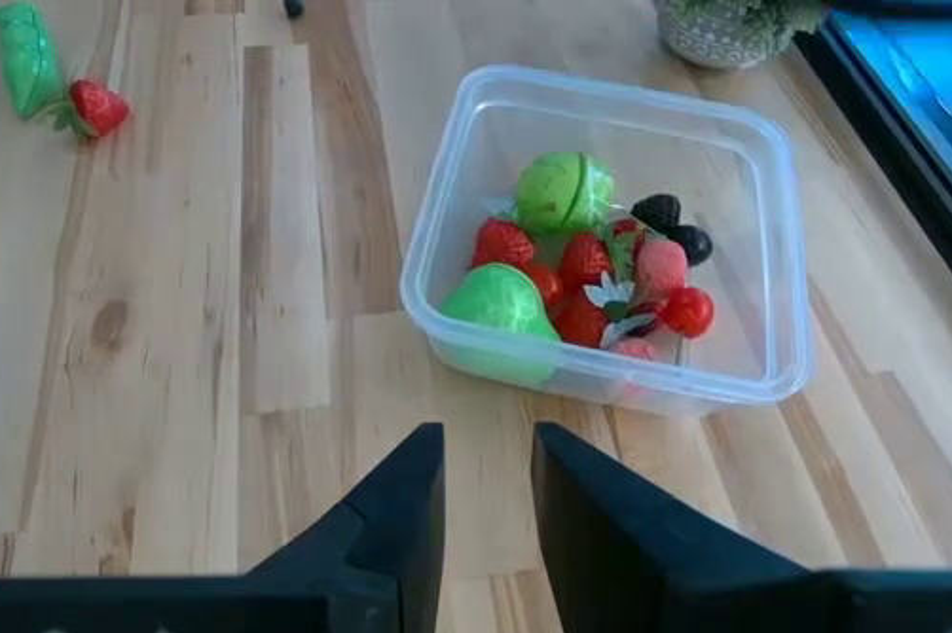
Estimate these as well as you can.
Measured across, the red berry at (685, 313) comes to 1 inch.
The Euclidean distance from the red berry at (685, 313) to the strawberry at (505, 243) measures 4 inches.
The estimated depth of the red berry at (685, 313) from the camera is 12 inches.
